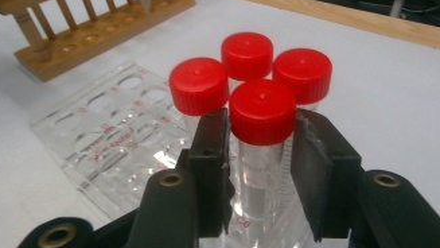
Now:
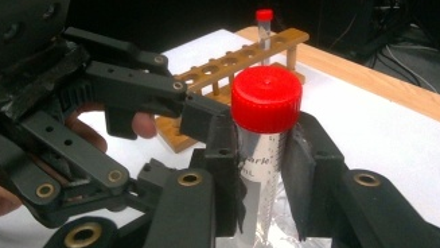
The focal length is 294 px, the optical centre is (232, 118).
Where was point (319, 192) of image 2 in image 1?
on the gripper
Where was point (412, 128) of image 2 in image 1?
[298, 28]
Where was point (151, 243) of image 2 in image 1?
on the gripper
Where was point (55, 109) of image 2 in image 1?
out of view
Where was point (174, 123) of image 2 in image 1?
[34, 47]
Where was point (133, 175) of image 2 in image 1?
out of view
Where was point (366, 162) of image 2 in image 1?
hidden
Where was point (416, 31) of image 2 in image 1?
out of view
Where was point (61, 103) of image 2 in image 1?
moved
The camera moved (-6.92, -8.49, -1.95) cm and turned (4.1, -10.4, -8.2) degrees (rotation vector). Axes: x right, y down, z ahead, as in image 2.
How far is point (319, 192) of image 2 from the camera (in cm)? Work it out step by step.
Same point in image 1: it moves with the camera, so can't triangulate
Estimated depth ~ 7.2 cm
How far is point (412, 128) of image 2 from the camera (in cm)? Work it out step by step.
Same point in image 1: (298, 28)
Lens distortion: small
With the camera's turn undone = (298, 28) rotated by (-4.1, 10.4, 8.2) degrees = (367, 60)
Parallax in y = 60 - 128 = -68 px
Pixels from centre = 60 - 118 = -58 px
Depth = (focal length * move down - pixels from centre * move ahead) / parallax = (294 * (-8.49) - (-58) * (-1.95)) / (-68) = (-2496.06 - 113.1) / (-68) = -2609.16 / (-68) = 38.4 cm
